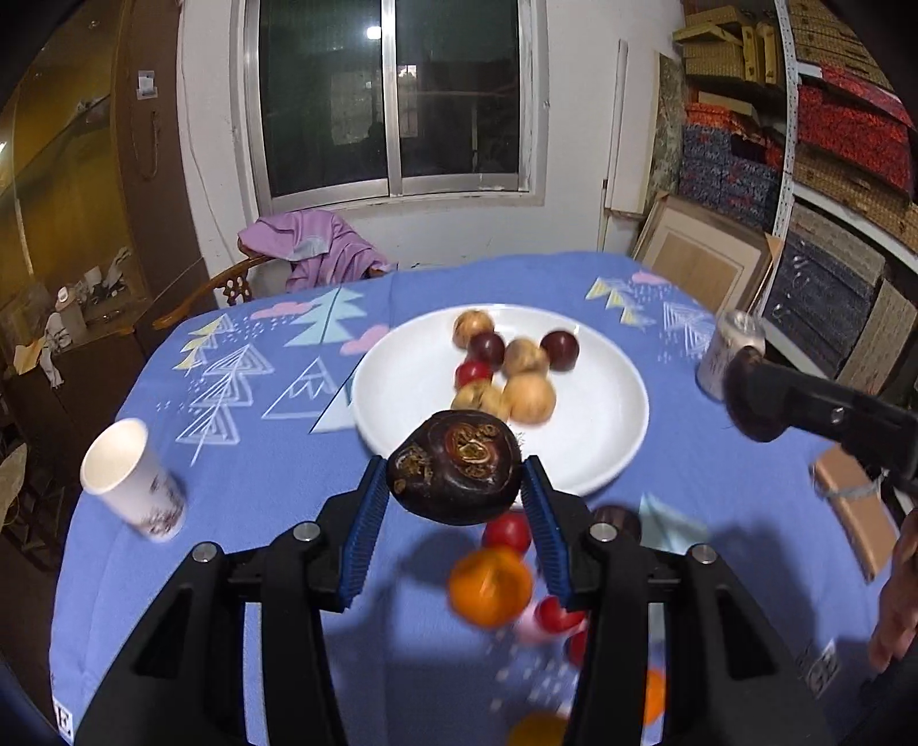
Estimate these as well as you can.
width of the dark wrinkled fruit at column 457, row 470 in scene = 0.044 meters
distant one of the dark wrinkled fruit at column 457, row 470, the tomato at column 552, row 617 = The tomato
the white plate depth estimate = 0.283 meters
